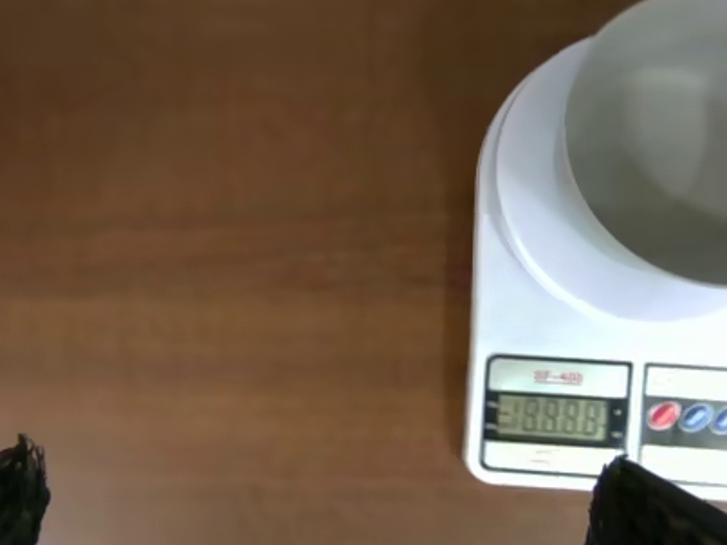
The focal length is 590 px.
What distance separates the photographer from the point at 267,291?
0.31 meters

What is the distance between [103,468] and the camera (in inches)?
11.59

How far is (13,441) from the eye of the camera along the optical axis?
11.65 inches

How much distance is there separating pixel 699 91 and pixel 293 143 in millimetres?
196

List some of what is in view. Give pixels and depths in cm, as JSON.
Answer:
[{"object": "scale", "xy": [543, 278], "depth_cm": 27.4}]

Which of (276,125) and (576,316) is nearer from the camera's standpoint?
(576,316)

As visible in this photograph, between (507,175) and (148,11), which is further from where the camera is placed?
(148,11)

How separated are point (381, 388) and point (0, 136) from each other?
25.4 cm

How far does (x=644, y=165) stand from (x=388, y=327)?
14.2 cm

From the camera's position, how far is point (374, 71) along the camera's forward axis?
0.32 m

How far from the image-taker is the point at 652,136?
276 mm

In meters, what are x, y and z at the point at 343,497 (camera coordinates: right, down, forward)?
(-0.010, 0.113, 0.293)

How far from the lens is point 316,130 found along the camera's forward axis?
319mm

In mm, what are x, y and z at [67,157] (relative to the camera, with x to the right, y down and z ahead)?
(-165, -64, 317)

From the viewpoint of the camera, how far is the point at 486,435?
0.921 feet

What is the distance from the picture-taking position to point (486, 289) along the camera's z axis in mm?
284

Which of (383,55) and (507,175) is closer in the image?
(507,175)

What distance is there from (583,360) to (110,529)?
250 millimetres
